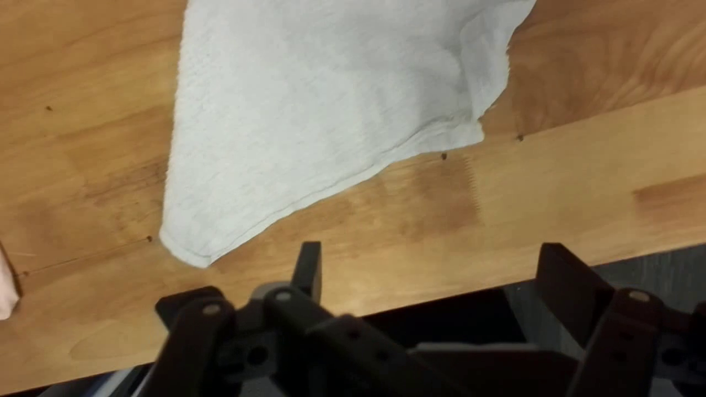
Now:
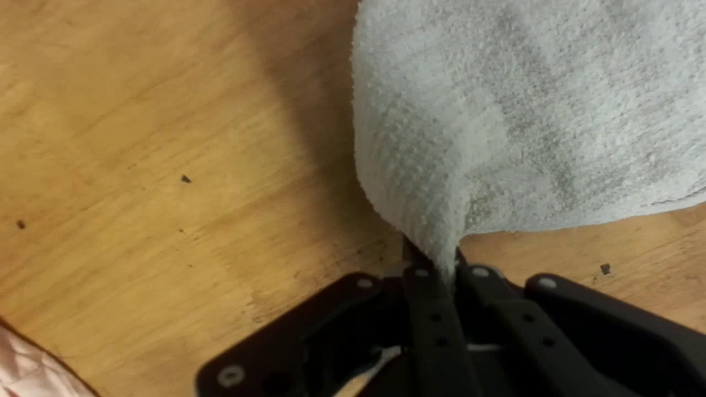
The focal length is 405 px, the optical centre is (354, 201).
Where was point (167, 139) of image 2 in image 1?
[39, 83]
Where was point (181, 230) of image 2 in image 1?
[45, 136]
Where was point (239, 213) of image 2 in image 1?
[78, 132]
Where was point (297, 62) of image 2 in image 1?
[110, 58]
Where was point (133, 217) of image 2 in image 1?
[17, 123]
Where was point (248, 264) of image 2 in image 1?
[83, 162]
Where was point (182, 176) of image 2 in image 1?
[46, 105]
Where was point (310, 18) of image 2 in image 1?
[116, 37]
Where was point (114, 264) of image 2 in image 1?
[5, 148]
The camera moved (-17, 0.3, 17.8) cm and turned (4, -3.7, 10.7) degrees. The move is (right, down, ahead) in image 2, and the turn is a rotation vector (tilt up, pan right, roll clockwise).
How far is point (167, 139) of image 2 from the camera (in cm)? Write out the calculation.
Match in image 1: (39, 83)
Lens distortion: small
Without the rotation = (39, 83) rotated by (-4, 3.7, -10.7) degrees = (70, 172)
Shift in x = 70 - 167 = -97 px
Pixels from centre = 70 - 354 = -284 px
Depth = (focal length * move right - pixels from centre * move ahead) / shift = (405 * (-17) - (-284) * 17.8) / (-97) = (-6885 - (-5055.2)) / (-97) = -1829.8 / (-97) = 18.9 cm
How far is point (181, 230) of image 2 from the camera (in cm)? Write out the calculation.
Match in image 1: (45, 136)
Lens distortion: small
Without the rotation = (45, 136) rotated by (-4, 3.7, -10.7) degrees = (82, 220)
Shift in x = 82 - 181 = -99 px
Pixels from centre = 82 - 354 = -272 px
Depth = (focal length * move right - pixels from centre * move ahead) / shift = (405 * (-17) - (-272) * 17.8) / (-99) = (-6885 - (-4841.6)) / (-99) = -2043.4 / (-99) = 20.6 cm
